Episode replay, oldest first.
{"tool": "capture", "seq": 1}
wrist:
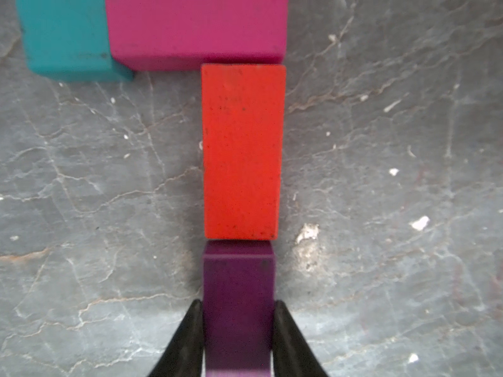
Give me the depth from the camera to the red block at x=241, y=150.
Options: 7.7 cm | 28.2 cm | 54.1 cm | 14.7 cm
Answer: 7.7 cm
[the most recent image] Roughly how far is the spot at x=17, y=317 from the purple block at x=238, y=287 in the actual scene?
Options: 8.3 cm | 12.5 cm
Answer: 12.5 cm
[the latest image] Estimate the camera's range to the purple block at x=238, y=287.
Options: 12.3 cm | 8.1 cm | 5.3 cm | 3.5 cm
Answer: 8.1 cm
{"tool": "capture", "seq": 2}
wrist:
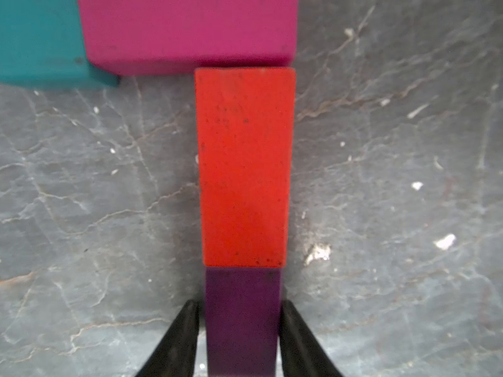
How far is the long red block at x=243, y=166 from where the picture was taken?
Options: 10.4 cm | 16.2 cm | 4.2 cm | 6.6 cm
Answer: 6.6 cm
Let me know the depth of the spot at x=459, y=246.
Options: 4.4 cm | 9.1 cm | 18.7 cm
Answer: 9.1 cm
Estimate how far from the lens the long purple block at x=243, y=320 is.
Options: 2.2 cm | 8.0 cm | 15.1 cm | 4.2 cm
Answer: 8.0 cm
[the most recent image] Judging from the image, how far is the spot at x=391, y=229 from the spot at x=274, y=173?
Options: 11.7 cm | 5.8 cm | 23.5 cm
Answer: 5.8 cm
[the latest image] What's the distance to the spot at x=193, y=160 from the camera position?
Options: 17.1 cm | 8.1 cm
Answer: 8.1 cm
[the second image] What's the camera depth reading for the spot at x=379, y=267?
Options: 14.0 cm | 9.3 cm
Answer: 9.3 cm
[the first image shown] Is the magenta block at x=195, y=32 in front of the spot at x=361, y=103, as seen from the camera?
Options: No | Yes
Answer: Yes
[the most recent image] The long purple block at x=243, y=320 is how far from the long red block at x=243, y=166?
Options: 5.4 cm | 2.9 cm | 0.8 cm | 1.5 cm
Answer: 5.4 cm
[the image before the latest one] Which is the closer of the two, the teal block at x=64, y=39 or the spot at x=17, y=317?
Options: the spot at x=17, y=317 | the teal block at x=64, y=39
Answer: the teal block at x=64, y=39
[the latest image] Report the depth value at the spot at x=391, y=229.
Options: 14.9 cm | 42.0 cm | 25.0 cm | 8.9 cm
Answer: 8.9 cm
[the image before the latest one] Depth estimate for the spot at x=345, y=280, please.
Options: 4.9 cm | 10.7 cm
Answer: 10.7 cm
